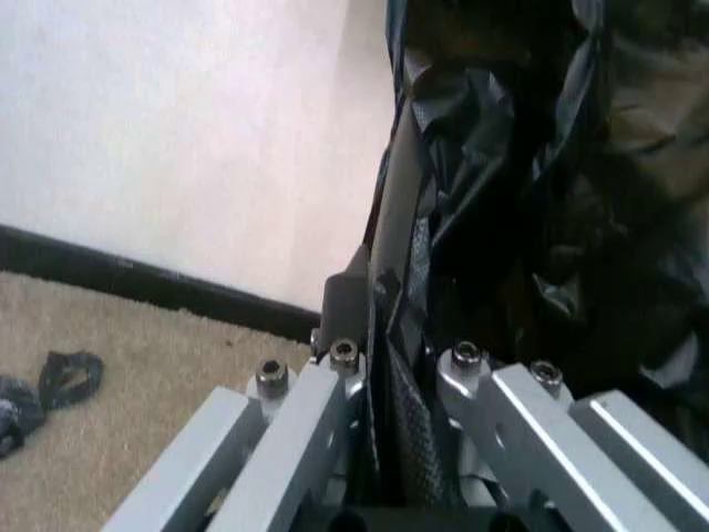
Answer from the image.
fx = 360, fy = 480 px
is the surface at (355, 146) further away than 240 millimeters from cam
Yes
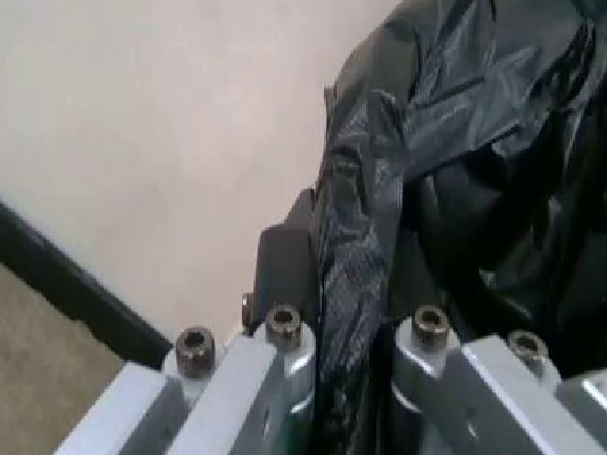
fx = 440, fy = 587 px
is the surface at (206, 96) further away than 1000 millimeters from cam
No
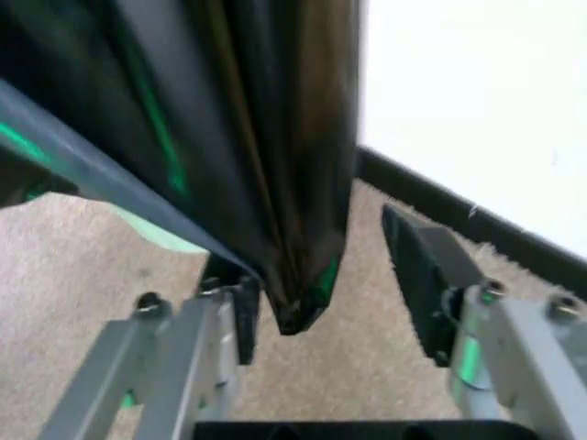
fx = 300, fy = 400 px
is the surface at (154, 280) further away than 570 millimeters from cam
No
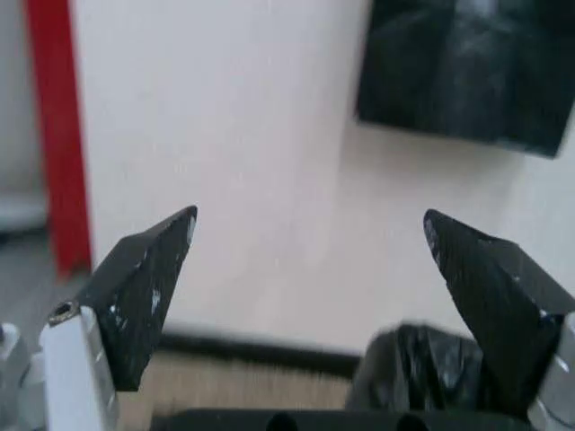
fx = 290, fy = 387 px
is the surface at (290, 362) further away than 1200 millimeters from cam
No
